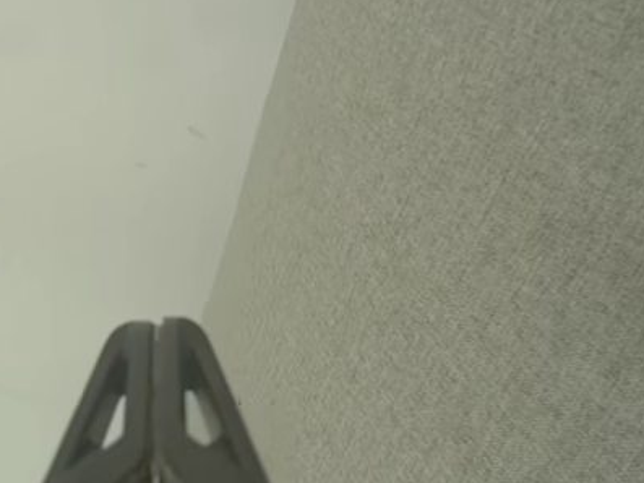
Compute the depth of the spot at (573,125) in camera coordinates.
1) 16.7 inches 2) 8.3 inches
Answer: 2)
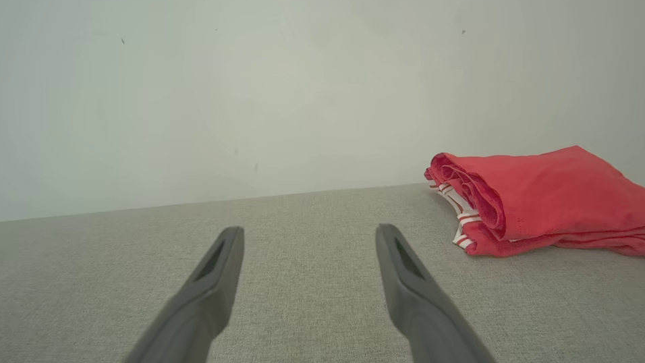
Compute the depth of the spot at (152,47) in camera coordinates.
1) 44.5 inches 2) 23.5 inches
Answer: 2)
